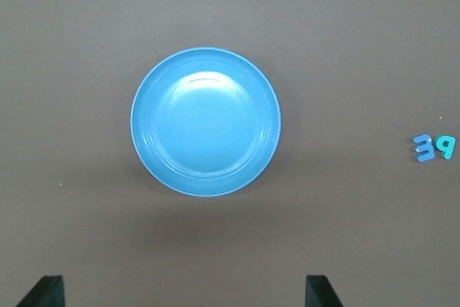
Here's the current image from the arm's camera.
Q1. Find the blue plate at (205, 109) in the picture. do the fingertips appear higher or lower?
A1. lower

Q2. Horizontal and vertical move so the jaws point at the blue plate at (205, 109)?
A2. right: 0.0 inches / up: 2.2 inches

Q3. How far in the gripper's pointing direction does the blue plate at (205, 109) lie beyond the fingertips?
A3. about 15.5 inches

